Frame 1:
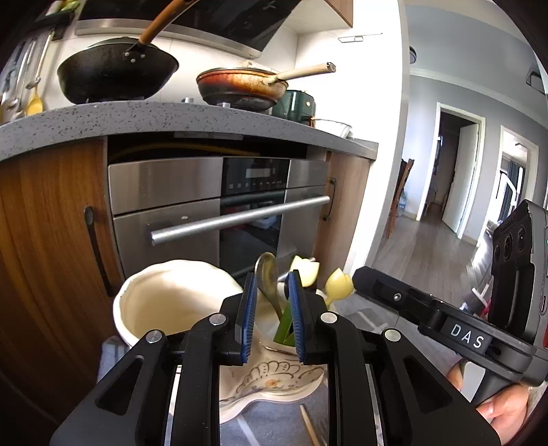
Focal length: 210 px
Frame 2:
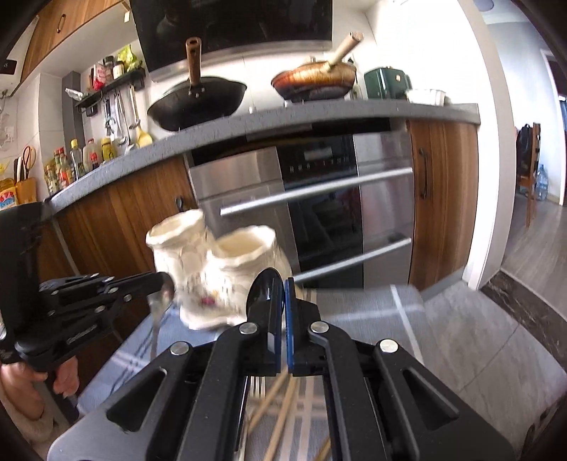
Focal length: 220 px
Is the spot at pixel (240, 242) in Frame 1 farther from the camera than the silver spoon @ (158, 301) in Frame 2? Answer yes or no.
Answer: Yes
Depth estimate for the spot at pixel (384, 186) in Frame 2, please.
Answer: About 0.538 m
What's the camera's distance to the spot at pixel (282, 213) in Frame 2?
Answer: About 0.514 m
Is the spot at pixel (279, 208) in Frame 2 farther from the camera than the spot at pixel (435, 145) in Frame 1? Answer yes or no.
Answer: No
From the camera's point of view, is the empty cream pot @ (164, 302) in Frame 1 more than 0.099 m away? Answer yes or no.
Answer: Yes
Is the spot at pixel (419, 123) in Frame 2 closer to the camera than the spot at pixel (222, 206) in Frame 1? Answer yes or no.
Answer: No
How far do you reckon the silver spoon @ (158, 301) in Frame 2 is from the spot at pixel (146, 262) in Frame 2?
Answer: About 0.400 m
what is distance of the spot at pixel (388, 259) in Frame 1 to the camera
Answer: About 1.604 m
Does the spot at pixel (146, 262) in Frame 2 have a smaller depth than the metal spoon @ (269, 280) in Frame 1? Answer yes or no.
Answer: No
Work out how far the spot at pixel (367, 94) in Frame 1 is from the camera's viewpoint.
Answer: About 0.833 m
